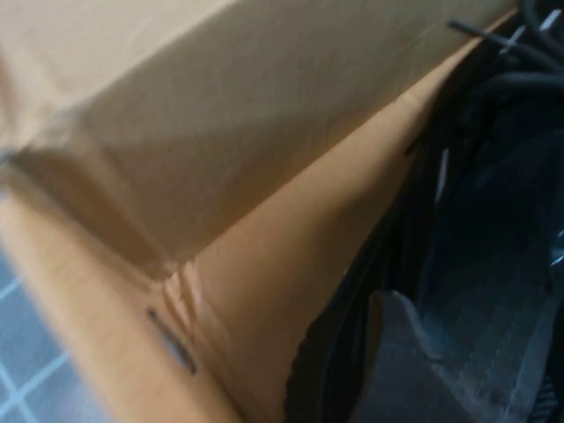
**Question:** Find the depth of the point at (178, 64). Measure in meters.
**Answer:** 0.113 meters

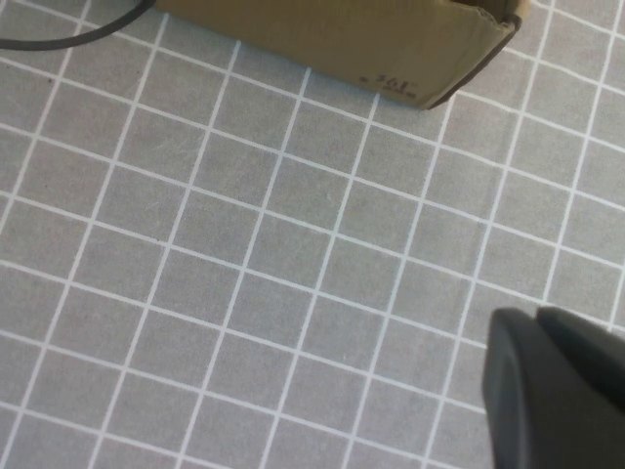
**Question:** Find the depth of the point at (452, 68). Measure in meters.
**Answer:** 0.322 meters

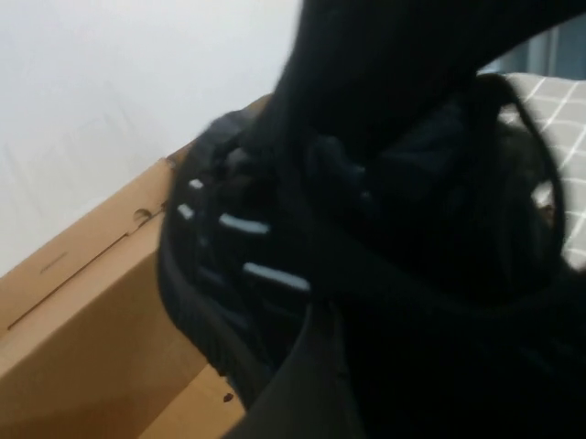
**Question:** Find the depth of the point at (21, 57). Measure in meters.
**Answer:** 0.457 meters

